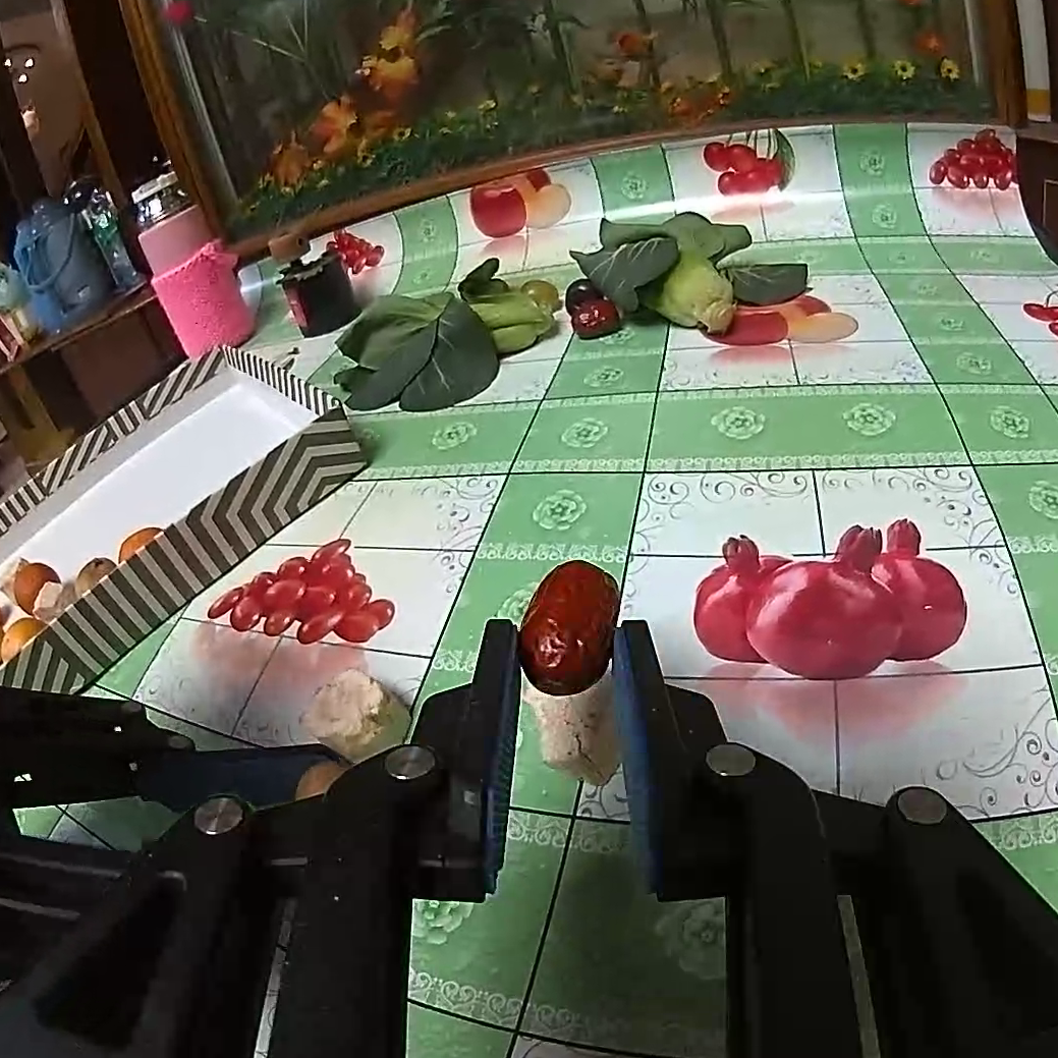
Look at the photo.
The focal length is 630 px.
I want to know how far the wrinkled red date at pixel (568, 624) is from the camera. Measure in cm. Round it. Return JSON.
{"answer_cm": 12}
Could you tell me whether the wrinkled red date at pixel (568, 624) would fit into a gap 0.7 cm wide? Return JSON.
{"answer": false}
